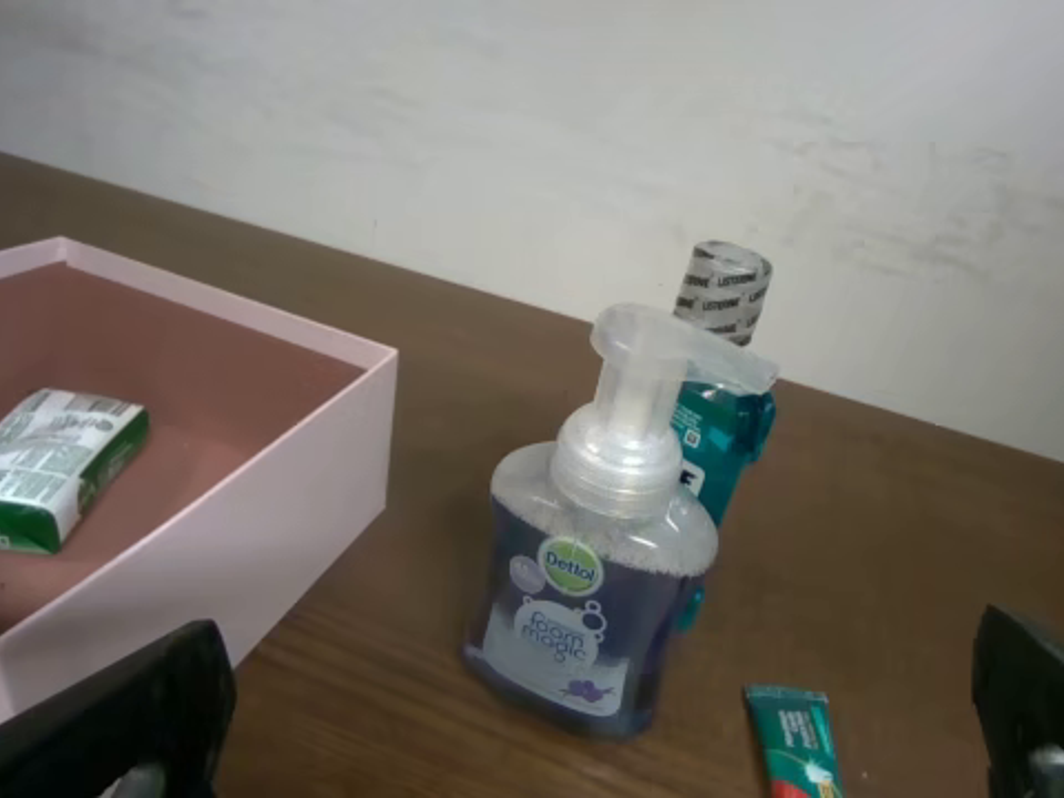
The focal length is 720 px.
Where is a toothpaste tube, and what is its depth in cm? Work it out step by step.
Pixel: (790, 710)
Edges: (764, 746), (830, 736)
Size in the image = sqrt((830 - 764)**2 + (746 - 736)**2) = 67 px
Real size ~ 2.7 cm
Distance = focal length * real size / size in the image = 720 * 2.7 / 67 = 29.0 cm
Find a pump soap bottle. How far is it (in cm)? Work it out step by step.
Pixel: (608, 539)
Edges: (496, 473), (713, 558)
Size in the image = sqrt((713 - 496)**2 + (558 - 473)**2) = 233 px
Real size ~ 8.0 cm
Distance = focal length * real size / size in the image = 720 * 8.0 / 233 = 24.7 cm
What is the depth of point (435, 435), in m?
0.439
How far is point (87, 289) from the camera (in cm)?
35.9
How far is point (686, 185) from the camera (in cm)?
57.9
